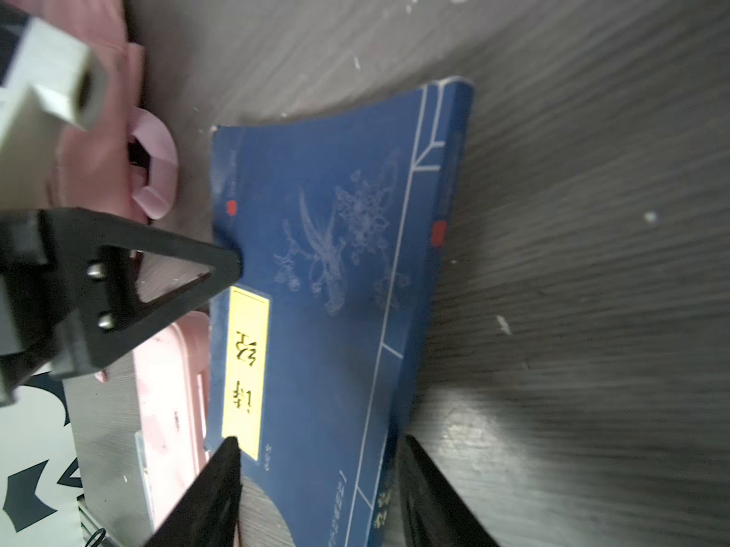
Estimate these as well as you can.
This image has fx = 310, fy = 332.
Operator: Work out how far the spot at (295, 213) is from the camera's viewpoint. Answer in centimetres.
Robot: 12.9 centimetres.
Operator: Between the spot at (56, 275) and the spot at (219, 187), which is nearer the lens?
Robot: The spot at (56, 275).
Operator: If I'm looking through this camera, how far away is the spot at (454, 317)? Answer in centimetres.
Robot: 11.3 centimetres.
Operator: How far apart, point to point, are the spot at (245, 457) and the spot at (56, 275)? Answer in centimetres.
Robot: 11.8 centimetres.
